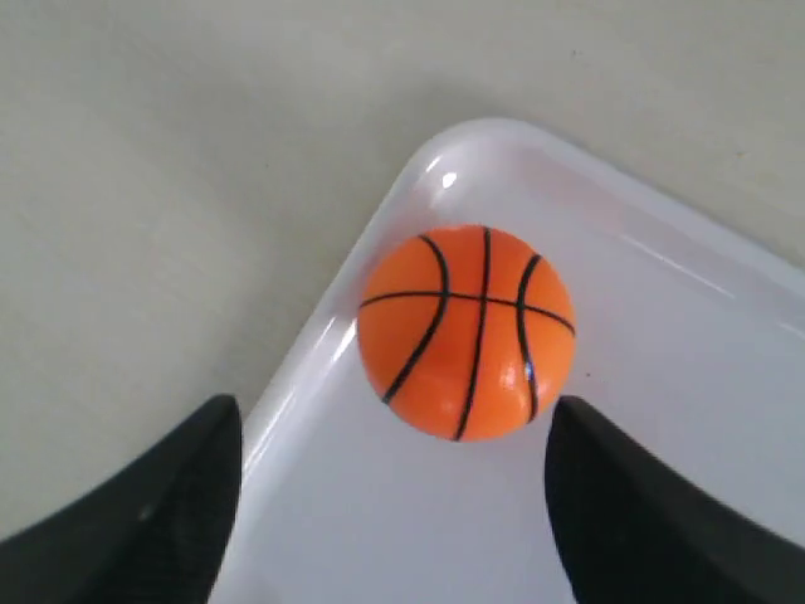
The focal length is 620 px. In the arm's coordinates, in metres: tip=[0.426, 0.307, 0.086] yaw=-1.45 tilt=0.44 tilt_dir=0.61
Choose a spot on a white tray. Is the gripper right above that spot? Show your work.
White tray: pixel (679, 417)
Going straight down, the gripper lands at: (423, 411)
Error right in the image ≈ 0.070 m
Error up in the image ≈ -0.007 m
Image right, in the arm's axes = (cos(yaw), sin(yaw)) = (cos(-1.45), sin(-1.45)) = (0.121, -0.993)
Image up, in the arm's axes = (-sin(yaw), cos(yaw)) = (0.993, 0.121)
Move = error right × image right + error up × image up = 0.070 × (0.121, -0.993) + (-0.007) × (0.993, 0.121) = (0.002, -0.070) m
New position = tip + move = (0.426, 0.307) + (0.002, -0.070) = (0.428, 0.237) m
Distance to move = √(0.002² + (-0.070)²) = 0.070 m
Lined up (within 0.02 m)? 0.070 ≥ 0.02, so no
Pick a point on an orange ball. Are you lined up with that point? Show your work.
Orange ball: pixel (466, 330)
Going straight down, the gripper lands at: (423, 411)
Error right in the image ≈ 0.010 m
Error up in the image ≈ 0.020 m
Image right, in the arm's axes = (cos(yaw), sin(yaw)) = (cos(-1.45), sin(-1.45)) = (0.121, -0.993)
Image up, in the arm's axes = (-sin(yaw), cos(yaw)) = (0.993, 0.121)
Move = error right × image right + error up × image up = 0.010 × (0.121, -0.993) + 0.020 × (0.993, 0.121) = (0.021, -0.008) m
New position = tip + move = (0.426, 0.307) + (0.021, -0.008) = (0.447, 0.299) m
Distance to move = √(0.021² + (-0.008)²) = 0.022 m
Lined up (within 0.02 m)? 0.022 ≥ 0.02, so no
